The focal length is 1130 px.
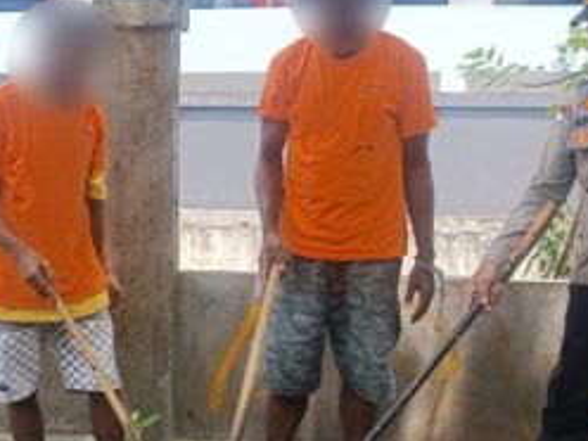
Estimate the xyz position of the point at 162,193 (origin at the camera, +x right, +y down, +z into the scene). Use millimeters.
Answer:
(-527, -107, 4500)

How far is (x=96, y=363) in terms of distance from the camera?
149 inches

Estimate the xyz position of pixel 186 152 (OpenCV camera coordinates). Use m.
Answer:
(-1.30, -0.80, 13.59)

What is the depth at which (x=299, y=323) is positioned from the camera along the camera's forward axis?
404 cm

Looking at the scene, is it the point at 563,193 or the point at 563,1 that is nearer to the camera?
the point at 563,193

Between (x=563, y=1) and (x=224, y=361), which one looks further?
(x=563, y=1)

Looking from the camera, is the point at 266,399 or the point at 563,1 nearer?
the point at 266,399

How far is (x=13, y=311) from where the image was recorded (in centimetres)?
388

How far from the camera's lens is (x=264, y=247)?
4.09 m

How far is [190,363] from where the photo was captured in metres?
4.59

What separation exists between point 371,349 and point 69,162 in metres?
1.25

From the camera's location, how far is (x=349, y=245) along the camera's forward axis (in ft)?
13.0

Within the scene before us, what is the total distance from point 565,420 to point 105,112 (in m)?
2.08

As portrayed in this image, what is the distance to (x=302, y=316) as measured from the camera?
404 centimetres

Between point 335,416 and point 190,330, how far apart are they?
2.23ft

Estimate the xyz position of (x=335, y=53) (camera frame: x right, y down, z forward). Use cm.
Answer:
(14, -57, 396)

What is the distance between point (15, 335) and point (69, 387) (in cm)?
28

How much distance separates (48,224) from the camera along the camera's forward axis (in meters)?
3.88

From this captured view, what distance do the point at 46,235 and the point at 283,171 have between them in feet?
2.93

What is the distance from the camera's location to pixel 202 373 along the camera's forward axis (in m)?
4.59

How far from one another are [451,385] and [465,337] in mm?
196
